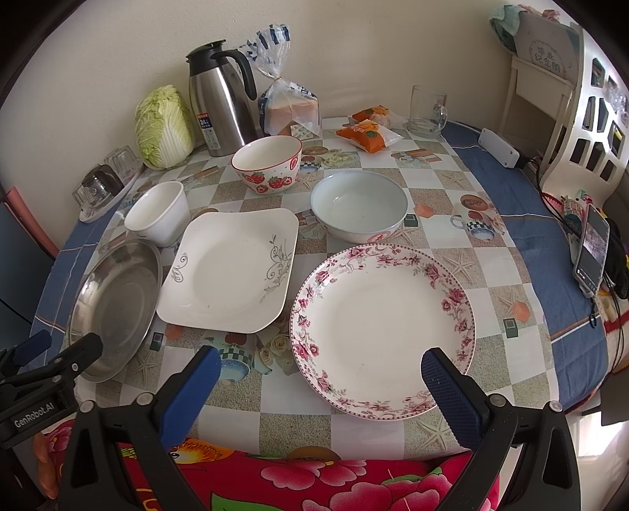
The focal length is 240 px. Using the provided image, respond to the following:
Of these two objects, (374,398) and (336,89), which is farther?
(336,89)

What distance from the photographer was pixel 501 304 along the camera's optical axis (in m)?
0.233

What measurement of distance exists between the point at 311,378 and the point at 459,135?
624 millimetres

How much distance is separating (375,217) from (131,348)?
368mm

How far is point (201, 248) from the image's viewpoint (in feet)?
1.004

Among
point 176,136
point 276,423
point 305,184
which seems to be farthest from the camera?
point 176,136

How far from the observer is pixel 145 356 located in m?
0.237

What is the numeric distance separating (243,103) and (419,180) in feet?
1.320

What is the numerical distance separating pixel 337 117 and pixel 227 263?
0.487 m

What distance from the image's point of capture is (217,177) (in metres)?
0.420

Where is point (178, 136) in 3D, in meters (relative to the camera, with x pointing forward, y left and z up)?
(0.419, 0.323, 0.323)

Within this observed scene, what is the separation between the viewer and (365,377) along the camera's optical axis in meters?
0.208

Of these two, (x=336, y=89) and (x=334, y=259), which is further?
(x=336, y=89)

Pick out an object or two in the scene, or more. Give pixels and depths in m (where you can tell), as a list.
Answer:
- clear glass mug [427, 110]
- bagged bread loaf [291, 106]: 0.380 m

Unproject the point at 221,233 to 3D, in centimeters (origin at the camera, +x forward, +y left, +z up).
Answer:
(31.5, 13.6, 6.1)

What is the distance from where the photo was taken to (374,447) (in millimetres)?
170

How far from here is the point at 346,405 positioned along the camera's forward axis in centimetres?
17.9

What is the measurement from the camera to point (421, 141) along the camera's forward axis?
436 millimetres
